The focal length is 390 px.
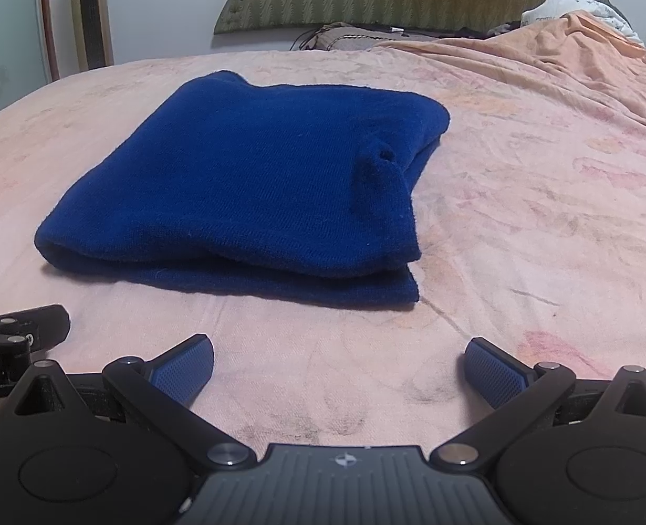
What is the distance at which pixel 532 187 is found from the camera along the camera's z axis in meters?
0.247

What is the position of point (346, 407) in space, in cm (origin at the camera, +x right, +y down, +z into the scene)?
(0.8, 5.0, 13.0)

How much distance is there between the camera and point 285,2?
1223 millimetres

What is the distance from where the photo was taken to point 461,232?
20.4 centimetres

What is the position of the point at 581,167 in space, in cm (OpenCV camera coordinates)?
(21.8, -8.0, 27.3)

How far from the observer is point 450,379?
0.135 m

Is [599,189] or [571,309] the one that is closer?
[571,309]

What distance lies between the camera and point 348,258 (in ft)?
0.522

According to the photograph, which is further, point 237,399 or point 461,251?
point 461,251

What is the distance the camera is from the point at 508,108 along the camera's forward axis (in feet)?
1.261

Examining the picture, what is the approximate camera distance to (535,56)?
0.577 meters

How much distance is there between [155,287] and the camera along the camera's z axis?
17.8 centimetres

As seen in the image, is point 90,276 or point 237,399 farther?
point 90,276

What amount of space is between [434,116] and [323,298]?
174 millimetres

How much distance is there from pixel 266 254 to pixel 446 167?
0.554 ft

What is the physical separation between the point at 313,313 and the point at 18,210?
256 millimetres
